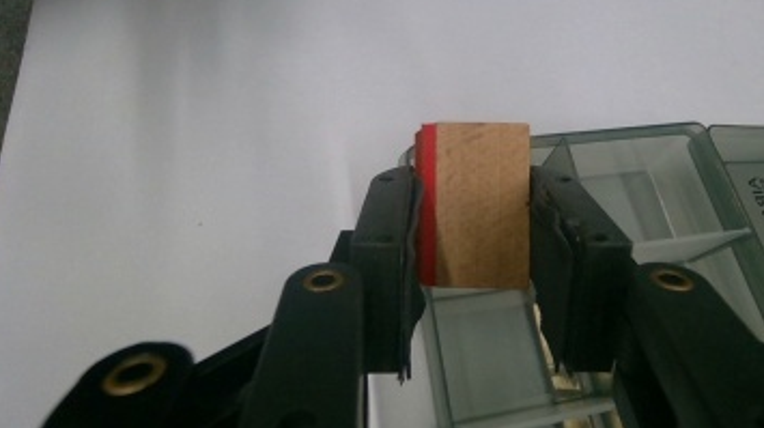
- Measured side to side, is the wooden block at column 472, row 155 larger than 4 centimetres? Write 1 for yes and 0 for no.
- 0
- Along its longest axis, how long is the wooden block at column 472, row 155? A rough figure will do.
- approximately 3 centimetres
